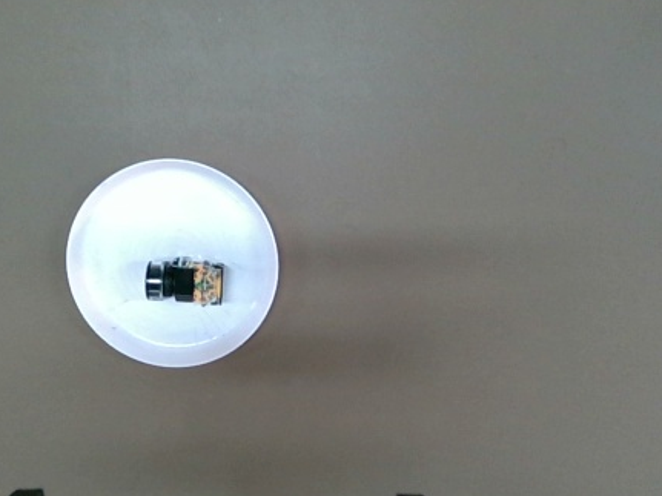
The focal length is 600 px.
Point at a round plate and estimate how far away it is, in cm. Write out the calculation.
Pixel: (160, 209)
Edge pixels: (66, 262), (277, 262)
Apparent size = 277 - 66 = 211 px
Physical size ≈ 18.4 cm
Depth = focal length × physical size / apparent size = 600 × 18.4 / 211 = 52.3 cm
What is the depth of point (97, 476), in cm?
58.3
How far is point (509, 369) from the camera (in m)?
0.552
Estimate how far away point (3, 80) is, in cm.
50.0
